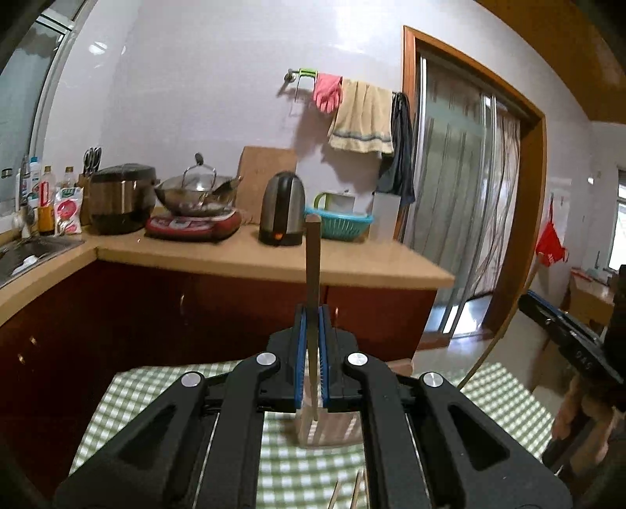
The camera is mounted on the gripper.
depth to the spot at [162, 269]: 56 cm
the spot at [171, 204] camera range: 69 cm
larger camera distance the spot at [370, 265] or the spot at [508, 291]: the spot at [508, 291]
